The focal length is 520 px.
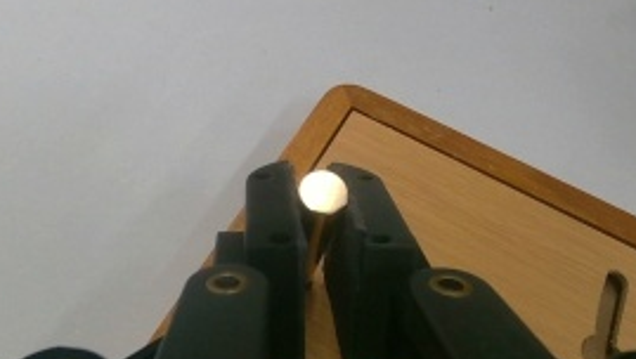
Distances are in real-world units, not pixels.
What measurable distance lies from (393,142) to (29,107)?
0.367 ft

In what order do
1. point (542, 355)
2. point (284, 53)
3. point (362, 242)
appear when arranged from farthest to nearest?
point (284, 53) > point (362, 242) > point (542, 355)

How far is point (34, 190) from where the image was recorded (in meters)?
0.139

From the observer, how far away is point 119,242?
0.135 meters

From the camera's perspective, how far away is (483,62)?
0.198m

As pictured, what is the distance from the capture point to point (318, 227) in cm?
9.8

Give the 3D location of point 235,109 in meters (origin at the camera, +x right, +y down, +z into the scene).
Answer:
(-0.027, -0.022, 0.167)

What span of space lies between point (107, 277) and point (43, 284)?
16 millimetres

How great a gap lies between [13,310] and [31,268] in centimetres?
1.2

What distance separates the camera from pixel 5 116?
0.497 feet

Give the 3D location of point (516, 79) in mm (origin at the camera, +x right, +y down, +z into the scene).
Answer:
(71, -36, 196)

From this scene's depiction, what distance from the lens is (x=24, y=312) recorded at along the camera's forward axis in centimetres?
12.0

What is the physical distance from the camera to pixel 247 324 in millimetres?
65

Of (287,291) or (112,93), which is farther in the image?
(112,93)

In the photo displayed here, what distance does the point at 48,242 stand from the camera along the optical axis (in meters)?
0.132

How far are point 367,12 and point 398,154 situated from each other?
3.32 inches

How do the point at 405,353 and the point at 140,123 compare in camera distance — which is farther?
the point at 140,123

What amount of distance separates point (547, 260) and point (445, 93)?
0.075 metres

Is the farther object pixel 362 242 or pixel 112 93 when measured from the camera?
pixel 112 93

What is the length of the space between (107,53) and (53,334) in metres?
0.098

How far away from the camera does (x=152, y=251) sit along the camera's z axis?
135mm

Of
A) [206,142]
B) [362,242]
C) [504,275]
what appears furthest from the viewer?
[206,142]

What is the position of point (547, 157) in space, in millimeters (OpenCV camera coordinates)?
(75, -7, 177)
